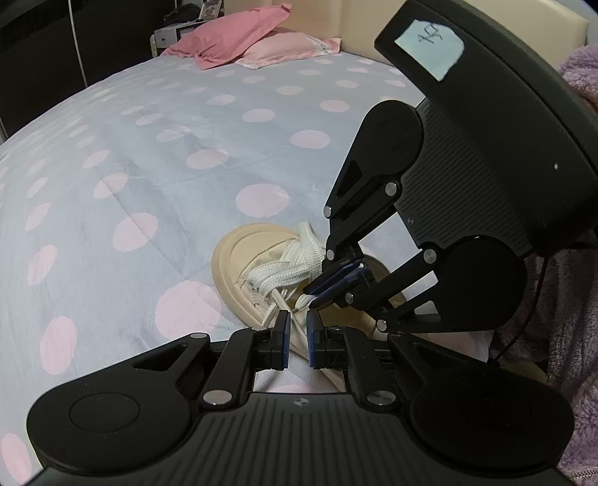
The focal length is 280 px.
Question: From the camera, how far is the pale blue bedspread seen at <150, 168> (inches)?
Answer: 16.8 in

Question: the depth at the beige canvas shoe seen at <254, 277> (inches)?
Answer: 8.5 in

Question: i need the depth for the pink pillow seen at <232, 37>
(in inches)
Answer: 33.4 in

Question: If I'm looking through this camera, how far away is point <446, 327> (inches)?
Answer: 4.6 in

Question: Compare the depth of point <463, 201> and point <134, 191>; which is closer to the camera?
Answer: point <463, 201>

